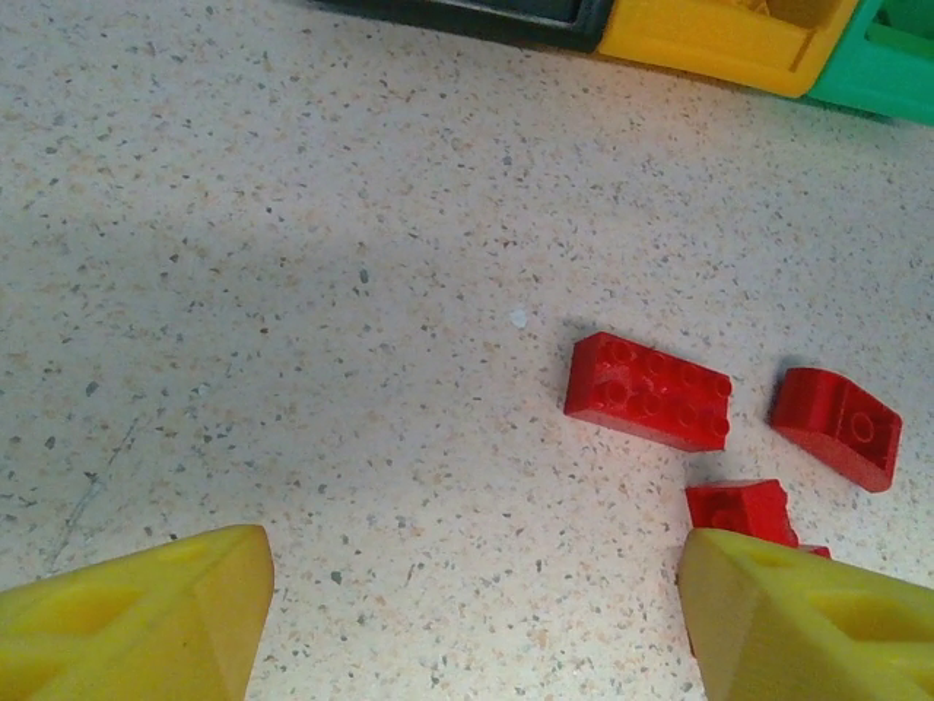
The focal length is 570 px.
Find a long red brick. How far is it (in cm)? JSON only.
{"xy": [647, 390], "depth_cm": 21.9}
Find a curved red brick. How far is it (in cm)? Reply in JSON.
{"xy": [836, 424], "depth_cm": 24.2}
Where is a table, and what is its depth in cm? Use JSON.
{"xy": [292, 292], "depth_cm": 20.2}
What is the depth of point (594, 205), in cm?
25.7
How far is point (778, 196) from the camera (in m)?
0.299
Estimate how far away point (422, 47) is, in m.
0.246
